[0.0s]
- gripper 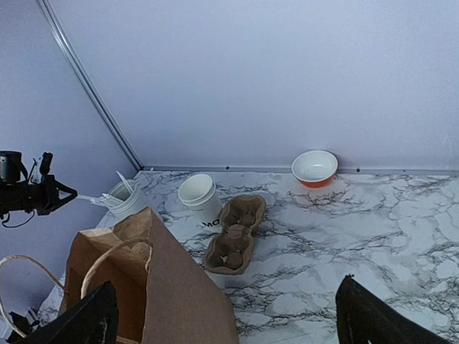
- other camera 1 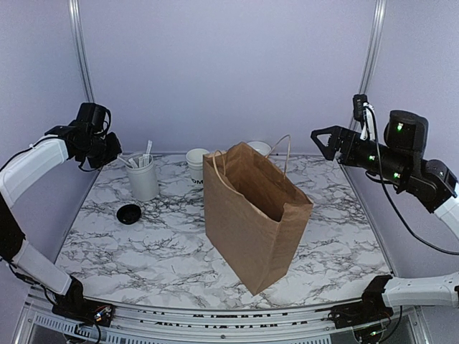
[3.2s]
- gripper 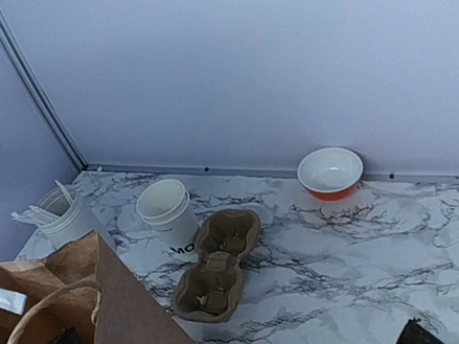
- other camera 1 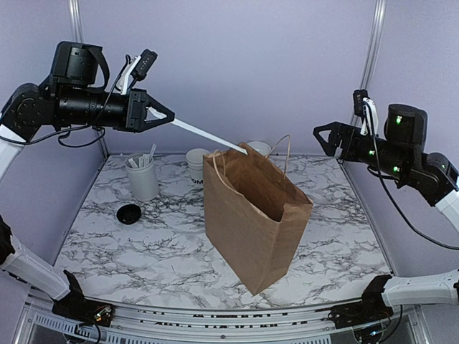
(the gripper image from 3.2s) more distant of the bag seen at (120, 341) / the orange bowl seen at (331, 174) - the orange bowl
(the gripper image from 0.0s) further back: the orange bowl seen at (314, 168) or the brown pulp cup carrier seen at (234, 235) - the orange bowl
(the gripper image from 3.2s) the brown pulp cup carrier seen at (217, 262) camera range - 0.551 metres
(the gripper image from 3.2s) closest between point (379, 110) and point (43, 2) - point (379, 110)
